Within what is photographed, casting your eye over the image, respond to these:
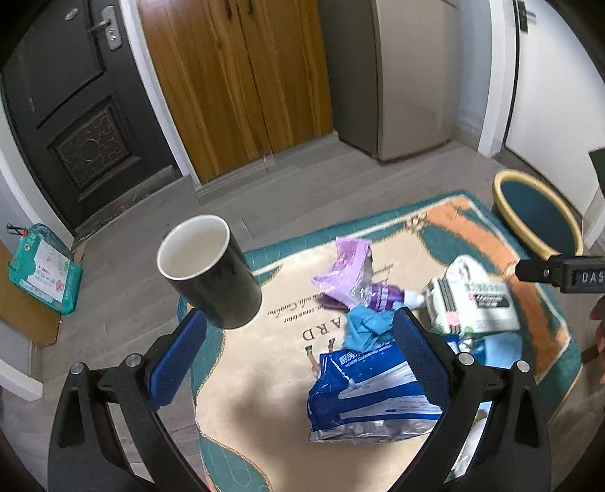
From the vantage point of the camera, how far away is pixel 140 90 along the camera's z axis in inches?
29.35

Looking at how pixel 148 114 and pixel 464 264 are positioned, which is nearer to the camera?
pixel 464 264

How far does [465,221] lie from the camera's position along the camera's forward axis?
305 mm

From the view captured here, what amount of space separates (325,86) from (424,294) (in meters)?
0.84

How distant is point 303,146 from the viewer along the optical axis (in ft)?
2.94

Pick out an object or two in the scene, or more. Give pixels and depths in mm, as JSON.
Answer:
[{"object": "black cup", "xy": [212, 271], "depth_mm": 187}]

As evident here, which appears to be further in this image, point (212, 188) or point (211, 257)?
point (212, 188)

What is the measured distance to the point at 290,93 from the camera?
2.305 feet

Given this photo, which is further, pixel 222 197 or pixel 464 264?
pixel 222 197

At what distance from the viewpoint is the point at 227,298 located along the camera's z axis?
0.22 meters

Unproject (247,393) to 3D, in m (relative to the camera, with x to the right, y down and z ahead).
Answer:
(-0.055, 0.153, 0.207)

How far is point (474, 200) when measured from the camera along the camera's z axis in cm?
32.7

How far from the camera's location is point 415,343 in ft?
0.27

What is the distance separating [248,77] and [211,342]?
2.482ft

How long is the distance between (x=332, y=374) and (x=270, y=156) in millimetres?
833

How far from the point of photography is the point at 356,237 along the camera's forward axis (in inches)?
12.68

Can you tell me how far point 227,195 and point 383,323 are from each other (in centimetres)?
80.0

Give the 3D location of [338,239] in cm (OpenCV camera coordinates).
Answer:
(5.4, -1.2, 32.0)
